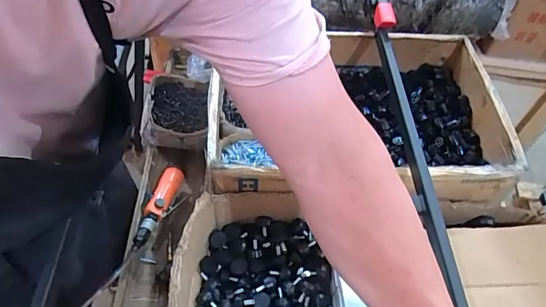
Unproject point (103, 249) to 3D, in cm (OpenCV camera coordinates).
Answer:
(-28.8, 16.3, 71.3)

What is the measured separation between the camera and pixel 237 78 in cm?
34.3

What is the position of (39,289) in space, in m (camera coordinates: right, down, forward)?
(-0.261, 0.153, 0.470)

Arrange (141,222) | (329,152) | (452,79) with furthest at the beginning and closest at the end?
(452,79)
(141,222)
(329,152)

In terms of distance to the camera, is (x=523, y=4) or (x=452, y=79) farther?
(x=523, y=4)

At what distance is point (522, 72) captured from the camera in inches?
46.95

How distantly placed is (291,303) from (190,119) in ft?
1.484

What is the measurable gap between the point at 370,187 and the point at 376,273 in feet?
0.260

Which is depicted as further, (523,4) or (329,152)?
(523,4)

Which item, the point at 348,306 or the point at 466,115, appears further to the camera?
the point at 466,115

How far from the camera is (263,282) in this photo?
2.215 ft

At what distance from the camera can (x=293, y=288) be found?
25.78 inches

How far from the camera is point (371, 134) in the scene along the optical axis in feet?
1.275

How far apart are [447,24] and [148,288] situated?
877 mm

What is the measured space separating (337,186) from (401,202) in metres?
0.062

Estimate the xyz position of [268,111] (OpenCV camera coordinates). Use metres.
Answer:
(-0.004, -0.035, 0.352)

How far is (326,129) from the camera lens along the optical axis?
0.358 m

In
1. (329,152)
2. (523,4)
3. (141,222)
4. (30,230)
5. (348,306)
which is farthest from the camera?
(523,4)

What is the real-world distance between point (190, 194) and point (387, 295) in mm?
554

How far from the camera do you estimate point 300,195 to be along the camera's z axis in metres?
0.392

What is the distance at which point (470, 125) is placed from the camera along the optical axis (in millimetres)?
827

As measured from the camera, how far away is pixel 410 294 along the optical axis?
376mm

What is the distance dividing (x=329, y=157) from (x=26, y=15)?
251 millimetres
